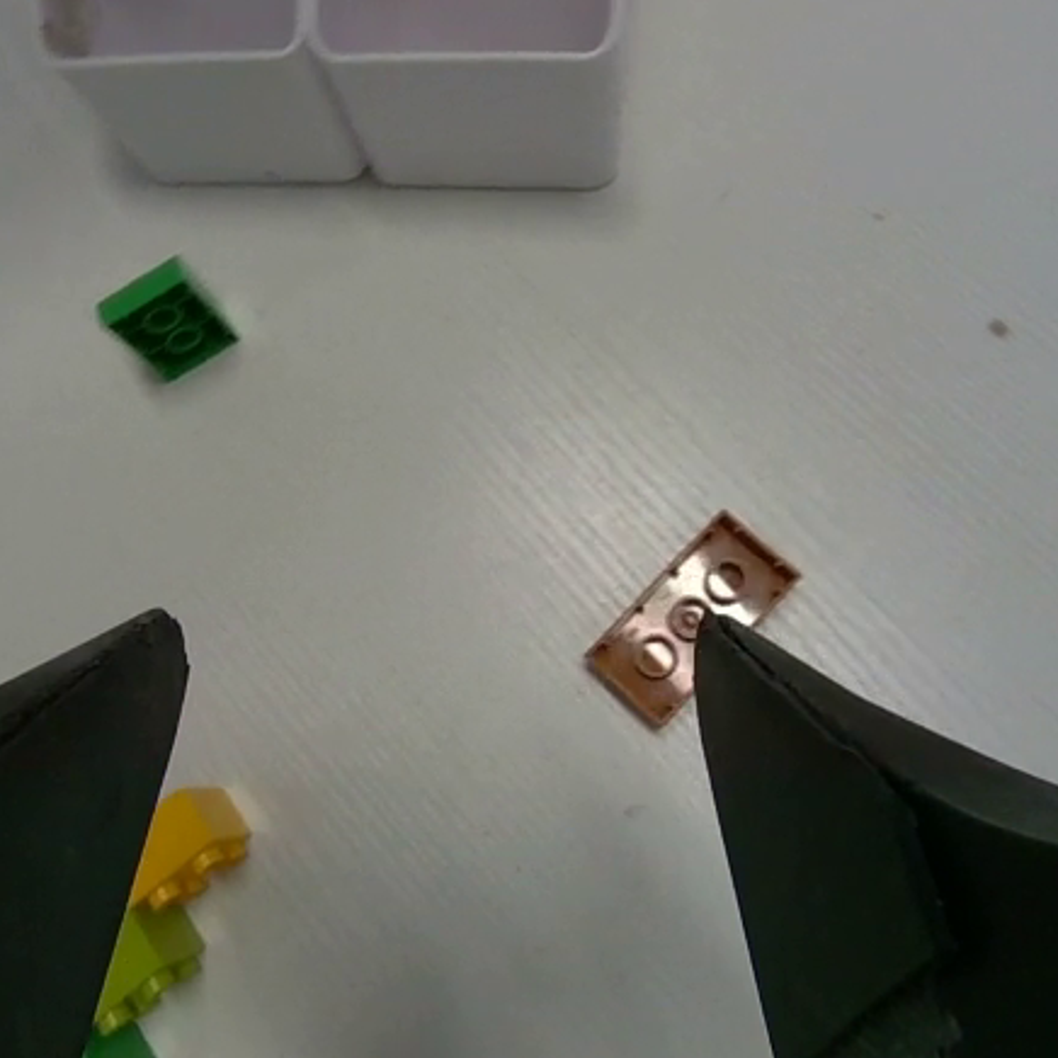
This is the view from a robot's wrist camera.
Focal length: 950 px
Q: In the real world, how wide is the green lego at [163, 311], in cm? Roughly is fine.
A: 3 centimetres
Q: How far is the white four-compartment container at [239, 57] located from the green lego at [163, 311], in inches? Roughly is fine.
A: 3 inches
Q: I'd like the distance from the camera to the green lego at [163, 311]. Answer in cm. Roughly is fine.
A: 32 centimetres
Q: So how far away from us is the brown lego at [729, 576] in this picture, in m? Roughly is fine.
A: 0.30 metres
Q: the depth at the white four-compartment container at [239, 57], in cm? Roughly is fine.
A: 30 centimetres
